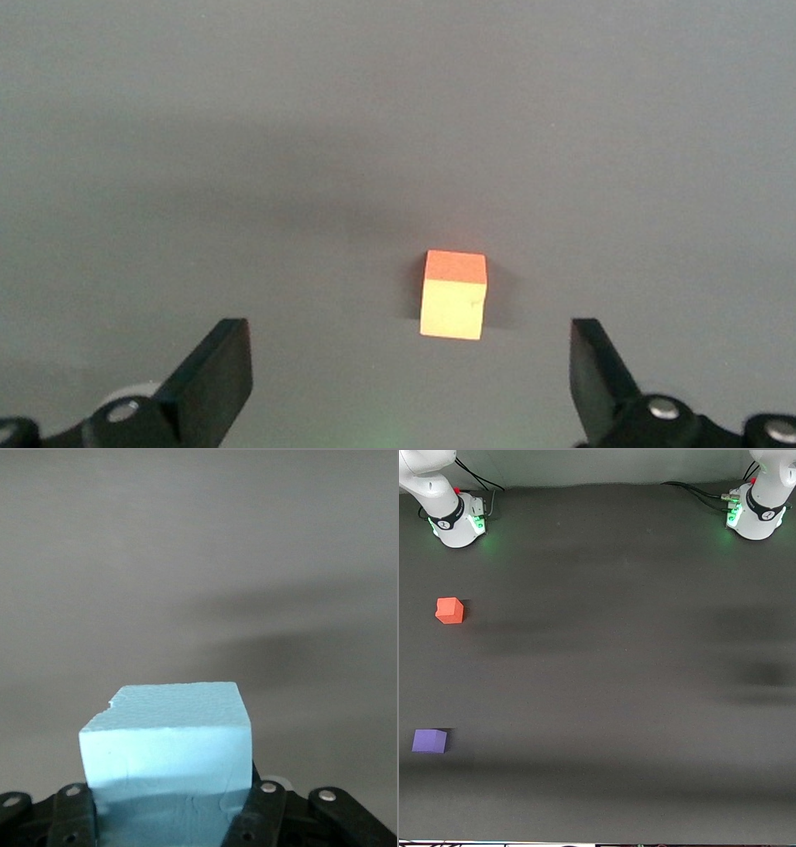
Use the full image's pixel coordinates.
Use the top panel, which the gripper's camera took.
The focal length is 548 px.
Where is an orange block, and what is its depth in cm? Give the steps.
Location: (454, 295)
Edges: (449, 339), (458, 251)
Size in the image = √((458 - 449)² + (339 - 251)²) = 88 px
Real size ≈ 8.6 cm
Distance from the camera = focal length · real size / size in the image = 548 · 8.6 / 88 = 53.6 cm
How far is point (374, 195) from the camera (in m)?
0.561
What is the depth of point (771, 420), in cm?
11.0
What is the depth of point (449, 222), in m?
0.566
